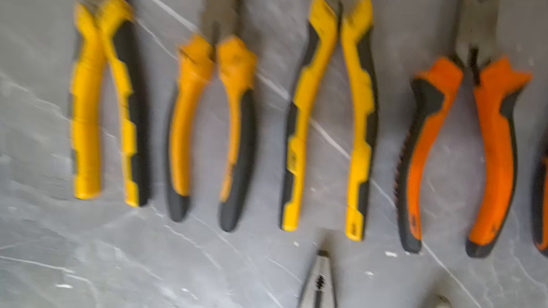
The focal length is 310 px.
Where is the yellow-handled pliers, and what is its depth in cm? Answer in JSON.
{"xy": [104, 12], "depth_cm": 19.1}
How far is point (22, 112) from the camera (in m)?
0.231
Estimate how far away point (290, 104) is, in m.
0.176
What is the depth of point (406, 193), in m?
0.165
